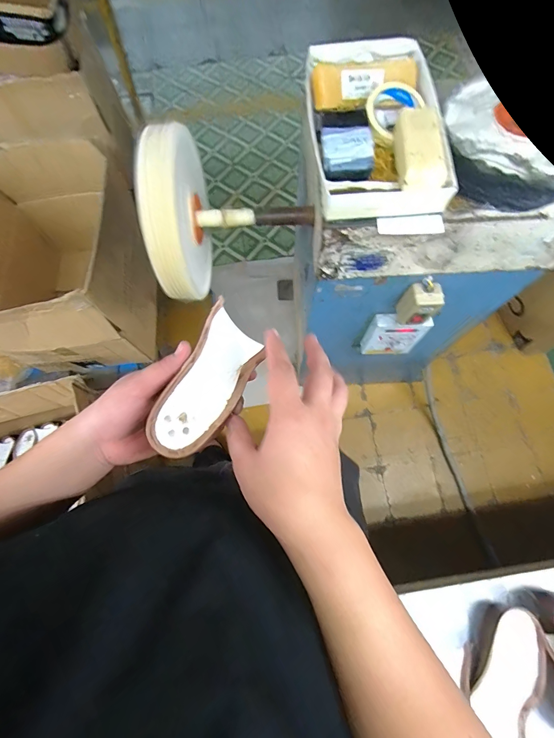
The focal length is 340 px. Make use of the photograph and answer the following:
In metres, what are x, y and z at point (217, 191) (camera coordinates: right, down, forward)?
(-0.319, -0.952, 1.841)

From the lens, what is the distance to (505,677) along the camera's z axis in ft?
1.556

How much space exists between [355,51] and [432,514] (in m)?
1.411

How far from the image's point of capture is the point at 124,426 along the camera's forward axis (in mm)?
343

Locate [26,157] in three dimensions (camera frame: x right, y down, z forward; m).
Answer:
(-0.717, -0.606, 0.984)

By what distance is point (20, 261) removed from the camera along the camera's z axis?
1029 mm

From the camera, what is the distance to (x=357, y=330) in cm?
93.9

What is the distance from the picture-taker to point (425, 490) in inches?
52.81

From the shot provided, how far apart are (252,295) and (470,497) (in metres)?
1.287

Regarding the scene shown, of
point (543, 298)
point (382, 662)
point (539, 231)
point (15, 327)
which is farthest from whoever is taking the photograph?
point (543, 298)

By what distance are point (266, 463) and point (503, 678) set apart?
0.507 metres

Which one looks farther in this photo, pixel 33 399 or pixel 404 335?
pixel 33 399

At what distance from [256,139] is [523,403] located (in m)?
1.900

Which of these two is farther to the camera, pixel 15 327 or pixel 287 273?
pixel 287 273

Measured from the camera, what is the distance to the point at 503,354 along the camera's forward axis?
1.493m

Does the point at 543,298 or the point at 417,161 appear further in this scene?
the point at 543,298

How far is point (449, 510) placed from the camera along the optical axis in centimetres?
132.0

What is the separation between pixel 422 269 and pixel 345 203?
233 mm

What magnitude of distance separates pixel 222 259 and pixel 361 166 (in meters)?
1.299

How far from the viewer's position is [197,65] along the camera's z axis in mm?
2070

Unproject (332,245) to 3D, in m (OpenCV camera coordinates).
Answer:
(0.092, -0.207, 0.572)

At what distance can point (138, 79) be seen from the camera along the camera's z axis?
199.7cm

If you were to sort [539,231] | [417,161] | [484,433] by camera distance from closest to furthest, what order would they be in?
[417,161] → [539,231] → [484,433]
